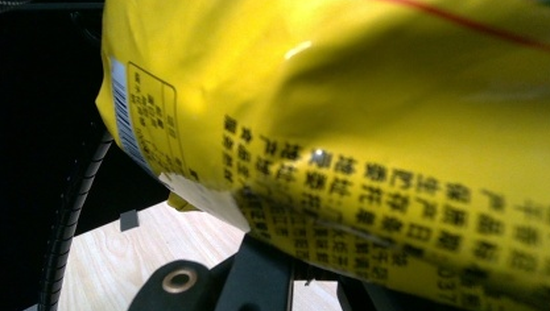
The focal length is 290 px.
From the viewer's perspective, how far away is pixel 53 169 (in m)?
0.520

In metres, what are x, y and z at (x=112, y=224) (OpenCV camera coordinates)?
(-0.212, 0.091, 0.370)

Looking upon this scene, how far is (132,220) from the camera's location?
1.225 feet

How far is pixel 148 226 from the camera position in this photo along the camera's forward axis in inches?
14.11

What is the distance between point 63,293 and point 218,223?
16.0cm

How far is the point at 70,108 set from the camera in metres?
0.500

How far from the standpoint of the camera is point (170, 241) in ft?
1.055

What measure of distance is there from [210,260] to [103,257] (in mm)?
126

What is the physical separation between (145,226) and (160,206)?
4.8 cm

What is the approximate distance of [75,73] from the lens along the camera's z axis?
48.6 centimetres

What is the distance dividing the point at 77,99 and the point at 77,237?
10.69 inches

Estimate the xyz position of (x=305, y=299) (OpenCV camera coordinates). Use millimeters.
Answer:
(24, 116, 228)

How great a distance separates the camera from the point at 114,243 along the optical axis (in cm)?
33.3

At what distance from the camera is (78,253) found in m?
0.322

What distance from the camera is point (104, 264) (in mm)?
300

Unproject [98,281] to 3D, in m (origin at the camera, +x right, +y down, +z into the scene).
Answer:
(-0.173, 0.123, 0.276)
